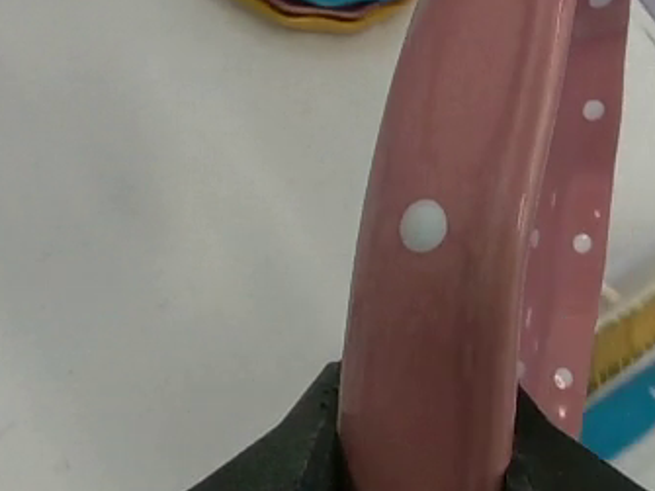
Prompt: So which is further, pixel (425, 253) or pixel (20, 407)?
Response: Pixel (20, 407).

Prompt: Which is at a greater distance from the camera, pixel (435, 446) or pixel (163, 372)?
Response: Pixel (163, 372).

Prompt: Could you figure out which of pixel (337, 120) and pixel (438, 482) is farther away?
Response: Pixel (337, 120).

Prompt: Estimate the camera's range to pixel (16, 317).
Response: About 19.5 in.

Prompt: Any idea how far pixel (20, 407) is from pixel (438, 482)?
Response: About 17.2 in.

